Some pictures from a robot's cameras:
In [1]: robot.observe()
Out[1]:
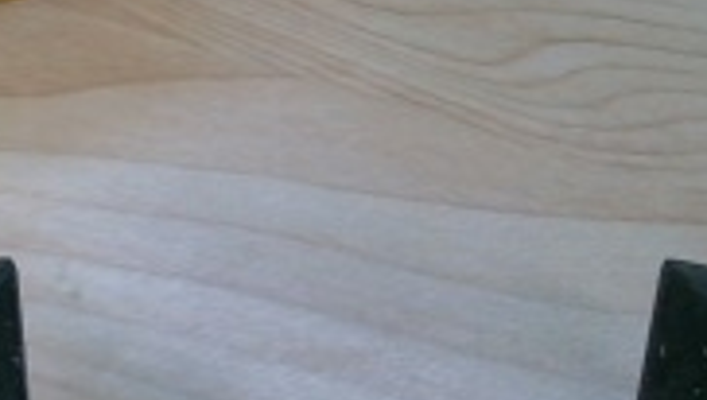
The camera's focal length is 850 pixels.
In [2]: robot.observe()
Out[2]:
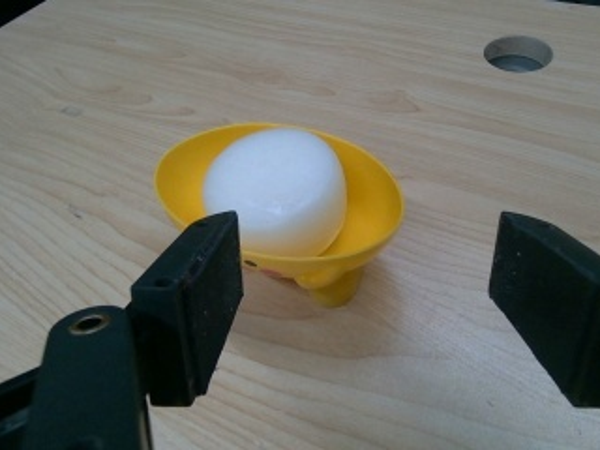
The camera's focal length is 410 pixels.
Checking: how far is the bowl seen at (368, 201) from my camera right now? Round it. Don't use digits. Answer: Nineteen centimetres.
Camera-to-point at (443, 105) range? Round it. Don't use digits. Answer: Twenty-eight centimetres.
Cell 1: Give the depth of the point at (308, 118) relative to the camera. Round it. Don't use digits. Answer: Fifteen centimetres.
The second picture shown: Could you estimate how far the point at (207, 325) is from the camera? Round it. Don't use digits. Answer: Eight centimetres.
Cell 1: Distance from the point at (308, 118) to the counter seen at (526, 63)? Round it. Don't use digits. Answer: Four centimetres.
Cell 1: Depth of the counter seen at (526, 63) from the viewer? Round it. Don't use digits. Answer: Sixteen centimetres.
